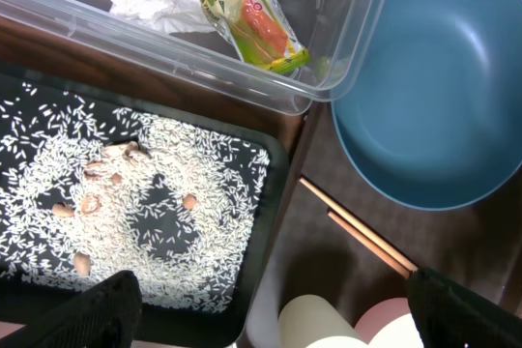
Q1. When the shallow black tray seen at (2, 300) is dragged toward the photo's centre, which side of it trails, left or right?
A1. left

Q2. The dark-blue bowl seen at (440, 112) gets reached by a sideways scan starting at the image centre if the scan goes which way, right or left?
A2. right

